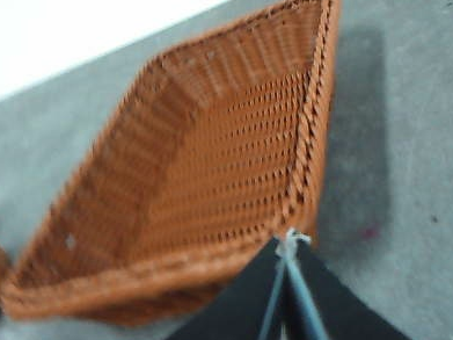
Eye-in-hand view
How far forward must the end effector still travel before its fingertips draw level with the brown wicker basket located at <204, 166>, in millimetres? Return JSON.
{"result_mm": 250}
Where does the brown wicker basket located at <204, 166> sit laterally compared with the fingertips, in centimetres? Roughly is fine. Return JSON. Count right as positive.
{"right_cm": -7}
